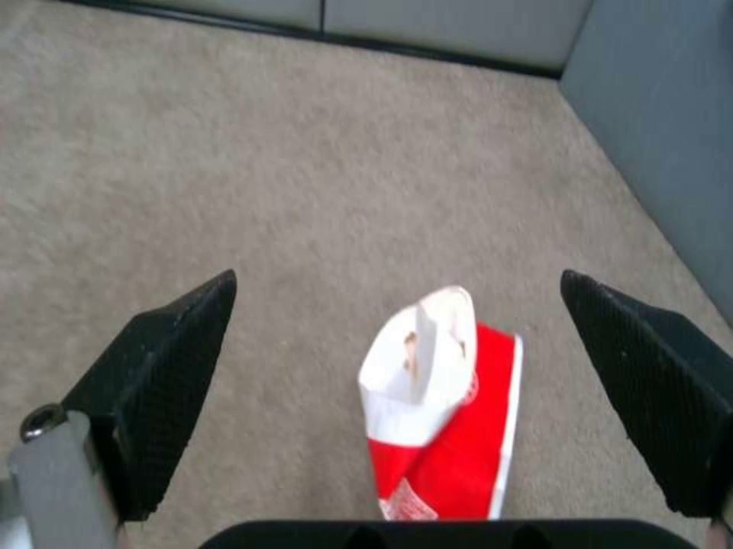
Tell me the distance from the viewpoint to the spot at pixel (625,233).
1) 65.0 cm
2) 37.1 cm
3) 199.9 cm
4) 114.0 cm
2
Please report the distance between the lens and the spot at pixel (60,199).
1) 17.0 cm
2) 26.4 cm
2
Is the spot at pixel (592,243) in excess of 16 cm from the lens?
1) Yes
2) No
1
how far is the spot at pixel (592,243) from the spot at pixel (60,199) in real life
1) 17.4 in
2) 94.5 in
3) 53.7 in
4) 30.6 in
1
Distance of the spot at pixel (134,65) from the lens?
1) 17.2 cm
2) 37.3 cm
2
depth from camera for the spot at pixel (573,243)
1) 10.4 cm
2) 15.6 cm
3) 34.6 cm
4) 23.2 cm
3
